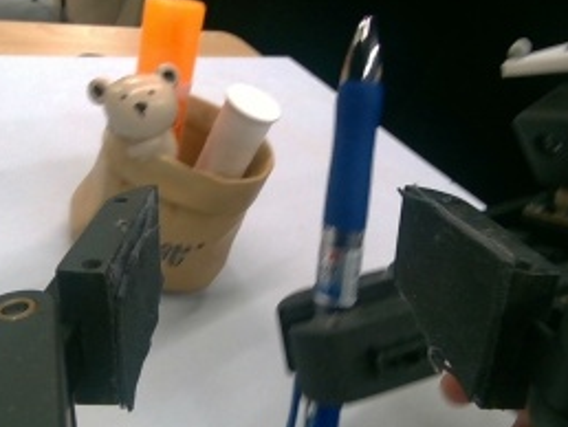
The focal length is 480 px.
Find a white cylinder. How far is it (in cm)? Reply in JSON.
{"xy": [249, 113], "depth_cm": 20.7}
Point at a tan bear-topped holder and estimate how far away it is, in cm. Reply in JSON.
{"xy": [205, 199], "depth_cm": 20.3}
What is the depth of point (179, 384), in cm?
20.9
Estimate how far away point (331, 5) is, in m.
1.175
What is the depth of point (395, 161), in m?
0.474
